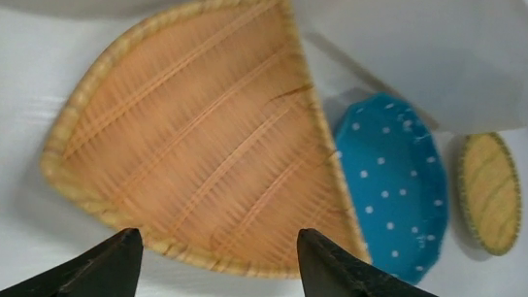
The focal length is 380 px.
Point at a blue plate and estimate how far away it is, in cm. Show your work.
Location: (397, 181)
Edge pixels: (371, 98), (426, 271)
Apparent size = √((426 - 371)² + (271 - 98)²) = 182 px
Real size ≈ 18.9 cm
Distance = focal length × real size / apparent size = 380 × 18.9 / 182 = 39.5 cm
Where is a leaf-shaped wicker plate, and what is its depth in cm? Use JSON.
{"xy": [192, 140], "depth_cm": 27.0}
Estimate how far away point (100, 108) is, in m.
0.223
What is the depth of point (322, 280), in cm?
11.1
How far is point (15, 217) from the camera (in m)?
0.212
